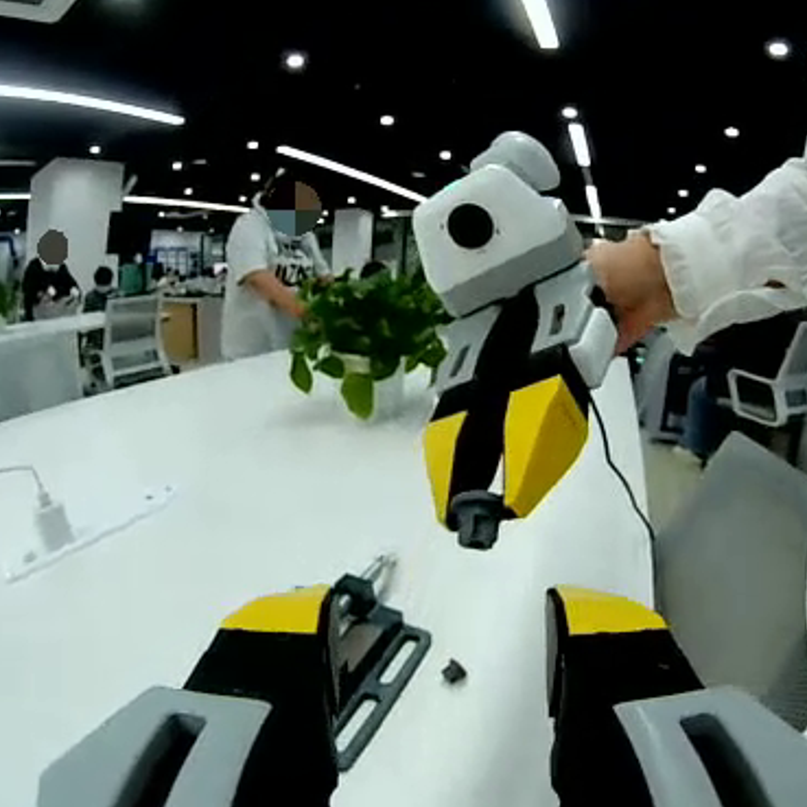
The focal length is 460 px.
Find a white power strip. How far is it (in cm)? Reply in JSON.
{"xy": [151, 497], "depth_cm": 52.2}
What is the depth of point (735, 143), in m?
3.52
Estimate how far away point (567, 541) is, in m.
0.50
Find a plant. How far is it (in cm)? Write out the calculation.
Position in the image: (381, 320)
Endpoints: (358, 413), (380, 273)
Apparent size = sqrt((380 - 358)**2 + (413 - 273)**2) = 142 px
True size ~ 27.1 cm
Depth = focal length * true size / apparent size = 460 * 27.1 / 142 = 87.8 cm
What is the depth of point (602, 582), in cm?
42.4
